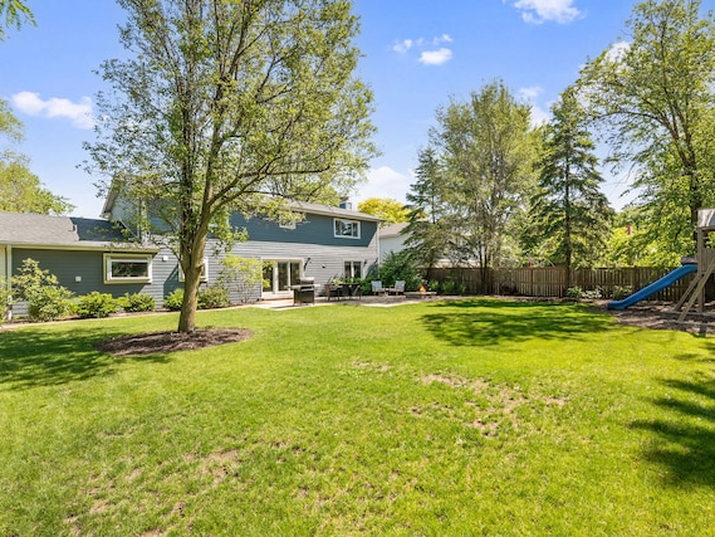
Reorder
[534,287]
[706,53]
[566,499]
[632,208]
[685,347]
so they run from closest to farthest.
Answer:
1. [566,499]
2. [685,347]
3. [706,53]
4. [632,208]
5. [534,287]

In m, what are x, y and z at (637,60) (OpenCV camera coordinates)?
(9.98, -7.38, 12.46)

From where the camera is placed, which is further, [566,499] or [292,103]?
[292,103]

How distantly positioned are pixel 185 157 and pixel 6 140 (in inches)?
869

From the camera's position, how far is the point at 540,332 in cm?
837

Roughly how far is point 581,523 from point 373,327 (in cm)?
706

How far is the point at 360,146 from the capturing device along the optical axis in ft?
27.6

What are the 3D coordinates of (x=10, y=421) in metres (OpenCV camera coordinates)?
(-4.09, 1.81, 4.31)

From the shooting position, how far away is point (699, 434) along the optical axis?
11.0 ft

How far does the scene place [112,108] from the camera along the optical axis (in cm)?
803

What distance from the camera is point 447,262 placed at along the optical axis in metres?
23.9

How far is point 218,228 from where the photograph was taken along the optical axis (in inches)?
387

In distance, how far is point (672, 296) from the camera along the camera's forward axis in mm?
13463

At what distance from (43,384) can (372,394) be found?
513cm

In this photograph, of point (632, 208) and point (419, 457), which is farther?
point (632, 208)

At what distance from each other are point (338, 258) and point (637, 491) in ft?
65.8

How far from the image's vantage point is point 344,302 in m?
16.6

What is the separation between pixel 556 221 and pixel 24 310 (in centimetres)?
2252

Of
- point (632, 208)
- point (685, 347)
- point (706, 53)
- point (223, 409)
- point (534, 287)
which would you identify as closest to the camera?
point (223, 409)

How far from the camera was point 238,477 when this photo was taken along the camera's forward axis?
316 centimetres

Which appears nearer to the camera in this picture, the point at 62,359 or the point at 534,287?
the point at 62,359

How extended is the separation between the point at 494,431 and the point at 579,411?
1133 mm

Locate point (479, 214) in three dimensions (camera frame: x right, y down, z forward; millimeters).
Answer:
(6451, -2856, 18679)
